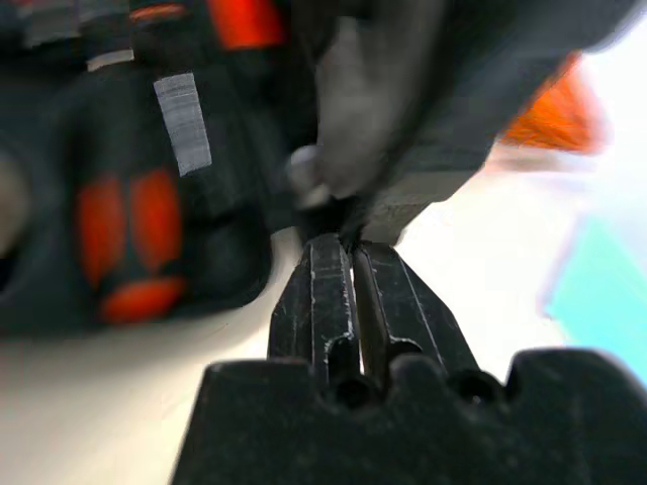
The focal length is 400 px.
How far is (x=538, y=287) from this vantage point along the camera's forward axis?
32.2 cm

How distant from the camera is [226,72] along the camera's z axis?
13.5cm

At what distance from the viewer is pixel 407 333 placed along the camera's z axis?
66 mm

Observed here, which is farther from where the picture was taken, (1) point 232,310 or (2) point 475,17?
(1) point 232,310

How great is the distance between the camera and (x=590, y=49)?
0.068 metres

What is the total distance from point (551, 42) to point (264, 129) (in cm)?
8.9

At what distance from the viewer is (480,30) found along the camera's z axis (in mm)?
63

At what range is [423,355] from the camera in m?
0.063

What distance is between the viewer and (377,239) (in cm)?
11.1

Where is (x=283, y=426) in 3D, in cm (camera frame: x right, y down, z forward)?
(-0.5, 2.5, 5.3)

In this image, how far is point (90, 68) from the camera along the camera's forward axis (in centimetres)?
13.1

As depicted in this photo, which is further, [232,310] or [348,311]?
[232,310]

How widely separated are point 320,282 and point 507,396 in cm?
3.8

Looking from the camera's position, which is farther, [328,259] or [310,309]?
[328,259]

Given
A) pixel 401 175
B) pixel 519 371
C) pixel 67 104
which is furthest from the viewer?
pixel 67 104

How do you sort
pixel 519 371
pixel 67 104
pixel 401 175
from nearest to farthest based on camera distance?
pixel 519 371
pixel 401 175
pixel 67 104

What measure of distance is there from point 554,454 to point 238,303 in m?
0.116

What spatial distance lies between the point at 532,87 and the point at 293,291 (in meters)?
0.059

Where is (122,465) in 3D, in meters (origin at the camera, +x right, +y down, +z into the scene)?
(-0.055, 0.064, 0.111)

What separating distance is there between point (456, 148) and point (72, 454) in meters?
0.125

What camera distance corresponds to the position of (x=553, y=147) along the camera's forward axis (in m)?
0.369

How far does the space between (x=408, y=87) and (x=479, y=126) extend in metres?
0.018

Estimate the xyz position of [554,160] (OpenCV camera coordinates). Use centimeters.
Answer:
(27.2, -9.2, 45.6)
